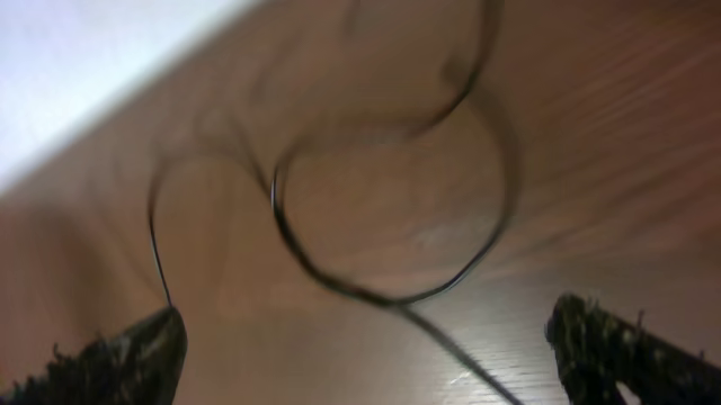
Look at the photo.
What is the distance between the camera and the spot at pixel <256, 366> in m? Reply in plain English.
The z-distance from the camera to the spot at pixel <256, 366> is 0.433 m.
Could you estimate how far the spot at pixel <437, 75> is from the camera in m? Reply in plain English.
The image puts the spot at pixel <437, 75> at a depth of 0.305 m.
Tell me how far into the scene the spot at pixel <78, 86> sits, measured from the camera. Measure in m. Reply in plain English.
Relative to the camera, the spot at pixel <78, 86> sits at a depth of 0.526 m.
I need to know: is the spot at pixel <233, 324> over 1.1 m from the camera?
nope
